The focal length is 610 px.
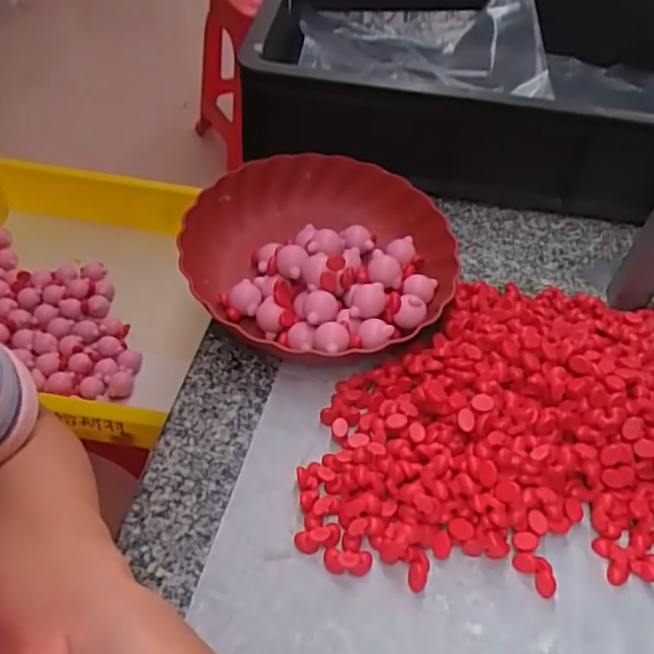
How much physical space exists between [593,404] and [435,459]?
13.3 cm

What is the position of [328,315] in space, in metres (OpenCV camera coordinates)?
(0.001, -0.009, 0.505)

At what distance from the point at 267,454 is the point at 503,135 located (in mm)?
384

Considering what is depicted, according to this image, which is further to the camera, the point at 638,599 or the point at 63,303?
the point at 63,303

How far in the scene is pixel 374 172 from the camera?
24.32 inches

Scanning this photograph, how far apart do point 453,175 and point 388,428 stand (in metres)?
0.322

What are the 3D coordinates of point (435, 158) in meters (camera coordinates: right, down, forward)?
(0.112, -0.176, 0.636)

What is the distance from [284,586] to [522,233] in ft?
1.459

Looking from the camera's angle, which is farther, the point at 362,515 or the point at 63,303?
the point at 63,303

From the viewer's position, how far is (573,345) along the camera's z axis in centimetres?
47.6

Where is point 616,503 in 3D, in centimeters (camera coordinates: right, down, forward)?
(20.9, 12.8, 43.8)

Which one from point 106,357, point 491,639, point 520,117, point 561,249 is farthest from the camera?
point 106,357

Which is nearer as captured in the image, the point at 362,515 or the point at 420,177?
the point at 362,515

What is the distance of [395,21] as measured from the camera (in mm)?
941

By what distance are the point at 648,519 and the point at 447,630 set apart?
170 mm

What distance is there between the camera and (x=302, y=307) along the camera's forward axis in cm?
51.7

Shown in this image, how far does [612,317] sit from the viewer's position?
55.0 centimetres

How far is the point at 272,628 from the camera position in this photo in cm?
37.8

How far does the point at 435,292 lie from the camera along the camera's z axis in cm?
55.4

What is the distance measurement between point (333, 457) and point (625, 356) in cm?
26.6

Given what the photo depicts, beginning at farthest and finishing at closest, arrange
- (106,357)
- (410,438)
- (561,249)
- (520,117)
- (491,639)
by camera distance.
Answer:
1. (106,357)
2. (561,249)
3. (520,117)
4. (410,438)
5. (491,639)

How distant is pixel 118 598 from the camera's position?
21.7cm

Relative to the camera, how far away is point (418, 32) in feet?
3.095
